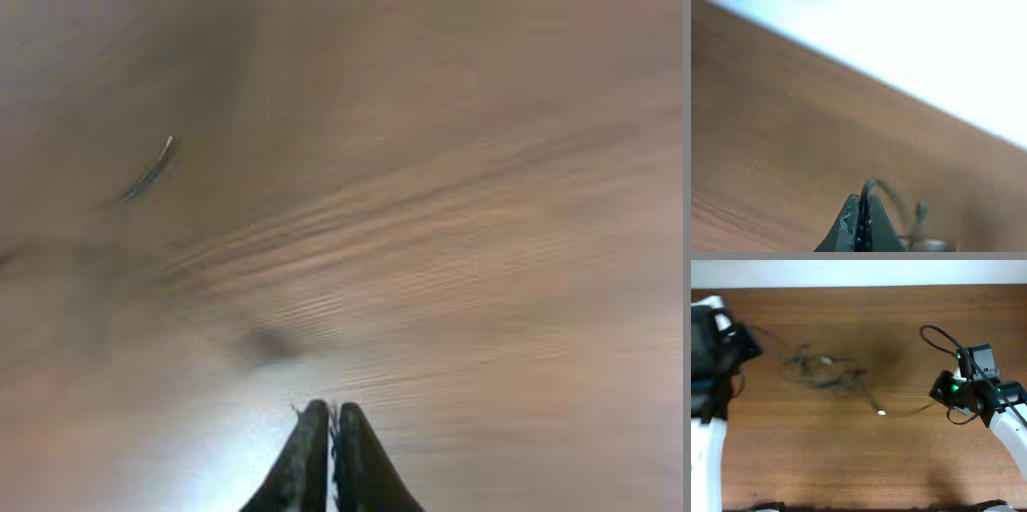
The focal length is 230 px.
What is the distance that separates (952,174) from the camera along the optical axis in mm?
500

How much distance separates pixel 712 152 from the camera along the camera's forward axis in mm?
406

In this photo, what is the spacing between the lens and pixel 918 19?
1.414 feet

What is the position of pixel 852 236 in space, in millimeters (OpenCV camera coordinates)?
(-2, 30, 62)

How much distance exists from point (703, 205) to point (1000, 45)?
0.587 meters

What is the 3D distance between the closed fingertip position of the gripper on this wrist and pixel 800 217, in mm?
337

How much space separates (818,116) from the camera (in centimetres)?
48.6

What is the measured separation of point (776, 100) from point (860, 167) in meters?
0.223

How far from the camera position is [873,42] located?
511 mm

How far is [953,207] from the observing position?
1.528ft

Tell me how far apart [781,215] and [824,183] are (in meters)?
0.090

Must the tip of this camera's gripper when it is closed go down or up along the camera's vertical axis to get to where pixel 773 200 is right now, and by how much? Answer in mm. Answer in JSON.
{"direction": "down", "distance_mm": 95}

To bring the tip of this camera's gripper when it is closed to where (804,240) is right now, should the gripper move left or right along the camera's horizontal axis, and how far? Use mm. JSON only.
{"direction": "left", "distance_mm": 94}

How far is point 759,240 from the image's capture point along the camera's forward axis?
36.4 cm

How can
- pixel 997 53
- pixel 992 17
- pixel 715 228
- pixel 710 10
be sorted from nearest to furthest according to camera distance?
pixel 715 228 < pixel 992 17 < pixel 997 53 < pixel 710 10

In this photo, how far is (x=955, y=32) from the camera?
42.6cm

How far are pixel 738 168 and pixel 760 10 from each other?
1.233ft

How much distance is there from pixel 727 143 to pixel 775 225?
0.564 feet

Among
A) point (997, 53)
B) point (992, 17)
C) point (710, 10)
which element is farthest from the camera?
point (710, 10)

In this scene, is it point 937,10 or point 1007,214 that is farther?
point 1007,214

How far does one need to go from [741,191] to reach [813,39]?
0.375 metres

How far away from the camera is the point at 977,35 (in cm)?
41.6

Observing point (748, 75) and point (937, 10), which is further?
point (748, 75)

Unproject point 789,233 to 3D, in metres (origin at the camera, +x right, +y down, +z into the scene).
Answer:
(-0.113, 0.177, 0.378)

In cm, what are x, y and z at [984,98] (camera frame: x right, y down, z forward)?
(30.2, -6.6, 53.1)

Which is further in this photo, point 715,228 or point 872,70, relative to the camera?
point 872,70

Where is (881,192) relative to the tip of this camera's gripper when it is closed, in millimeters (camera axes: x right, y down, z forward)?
(40, 97, 349)
